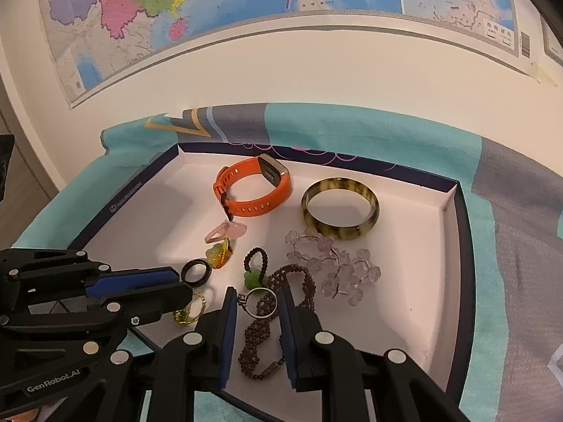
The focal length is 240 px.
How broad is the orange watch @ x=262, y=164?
The orange watch @ x=262, y=164: about 6.1 cm.
